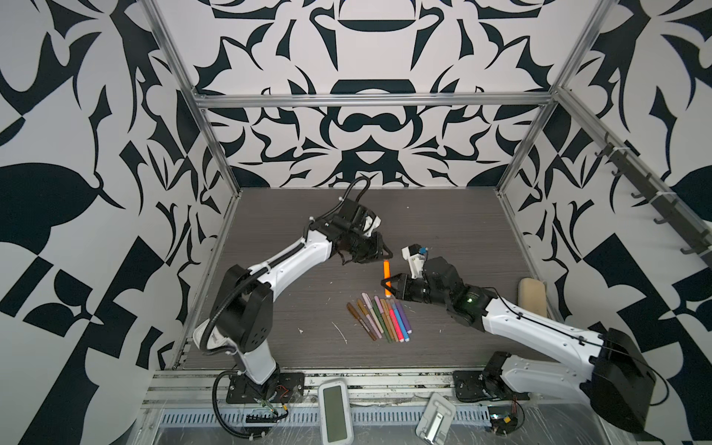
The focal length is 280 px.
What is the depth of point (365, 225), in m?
0.748
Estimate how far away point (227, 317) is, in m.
0.474
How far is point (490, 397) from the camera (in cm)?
72.5
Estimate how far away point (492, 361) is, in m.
0.687
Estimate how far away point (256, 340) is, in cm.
49.1
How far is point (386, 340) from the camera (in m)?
0.832
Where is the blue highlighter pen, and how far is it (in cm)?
(406, 339), 82.4 cm
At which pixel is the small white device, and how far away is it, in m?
(434, 423), 0.683 m
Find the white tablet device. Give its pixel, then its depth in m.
(336, 406), 0.687 m
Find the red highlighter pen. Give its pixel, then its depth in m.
(390, 308), 0.882 m
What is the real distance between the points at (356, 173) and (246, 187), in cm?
50.3
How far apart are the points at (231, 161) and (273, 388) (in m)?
0.867
